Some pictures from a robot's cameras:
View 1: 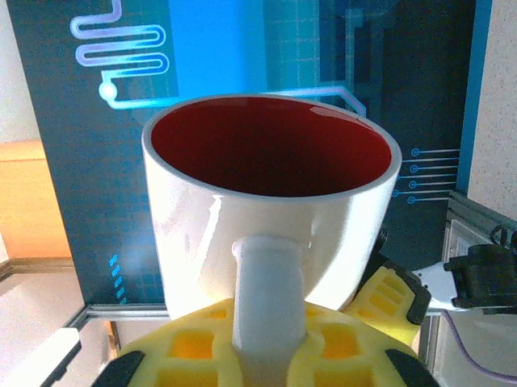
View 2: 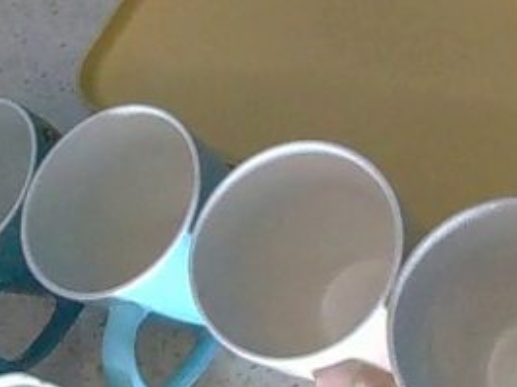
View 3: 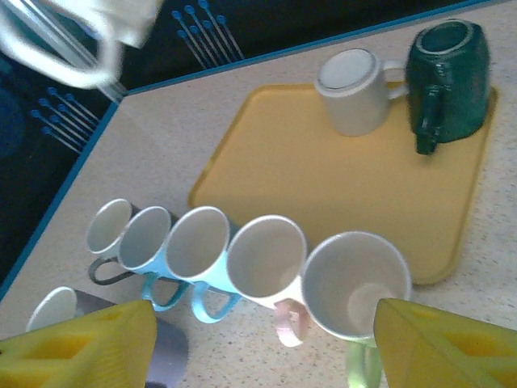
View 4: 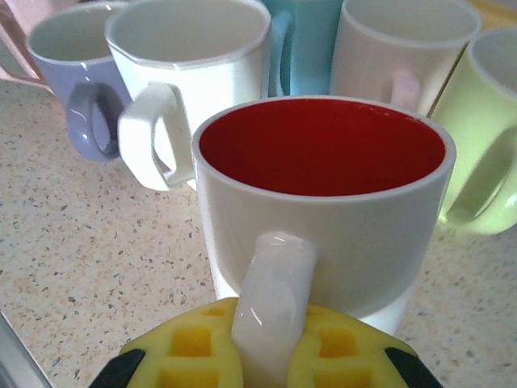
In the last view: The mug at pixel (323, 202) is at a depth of 2.7in.
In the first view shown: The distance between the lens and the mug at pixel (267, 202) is 2.9in.
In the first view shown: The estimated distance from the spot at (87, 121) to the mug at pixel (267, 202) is 29.7in.
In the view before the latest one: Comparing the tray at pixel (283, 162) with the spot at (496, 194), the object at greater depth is the tray at pixel (283, 162).
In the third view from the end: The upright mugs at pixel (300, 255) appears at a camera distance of 13.4in.
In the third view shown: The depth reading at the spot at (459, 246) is 11.8in.
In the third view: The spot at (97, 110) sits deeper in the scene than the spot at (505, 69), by 19.4in.
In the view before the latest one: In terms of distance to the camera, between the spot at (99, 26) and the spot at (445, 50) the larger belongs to the spot at (445, 50).
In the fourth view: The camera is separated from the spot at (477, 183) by 6.8in.
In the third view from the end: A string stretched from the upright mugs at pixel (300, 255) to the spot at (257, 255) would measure 1.3in.
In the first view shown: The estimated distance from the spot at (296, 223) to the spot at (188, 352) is 1.5in.
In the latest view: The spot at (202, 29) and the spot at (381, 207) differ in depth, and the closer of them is the spot at (381, 207).
